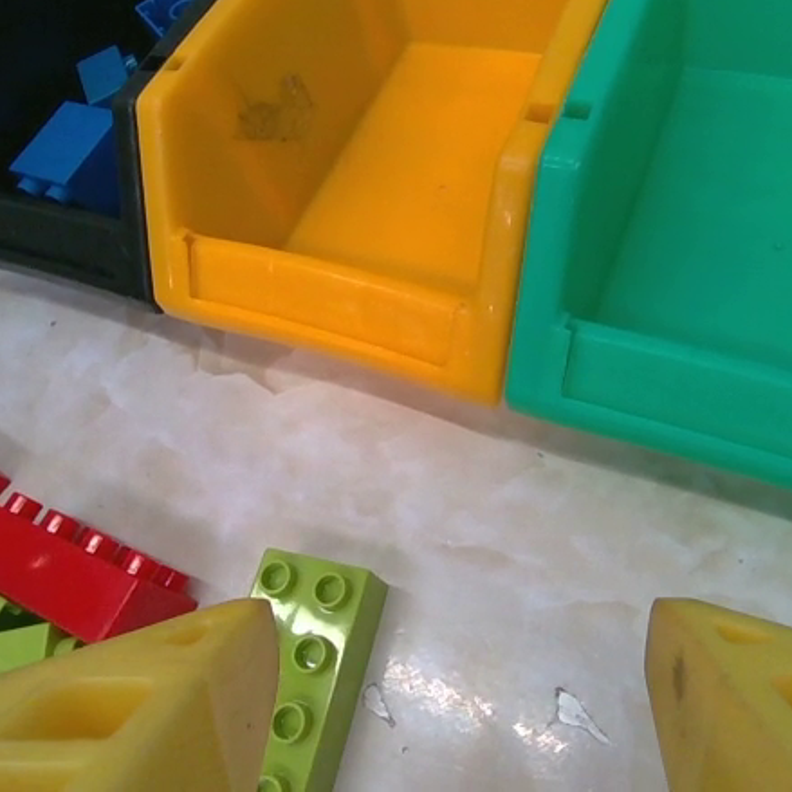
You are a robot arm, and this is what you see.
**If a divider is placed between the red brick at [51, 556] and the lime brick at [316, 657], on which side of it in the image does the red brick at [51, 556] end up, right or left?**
left

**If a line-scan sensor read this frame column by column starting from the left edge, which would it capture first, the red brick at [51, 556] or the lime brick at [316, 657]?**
the red brick

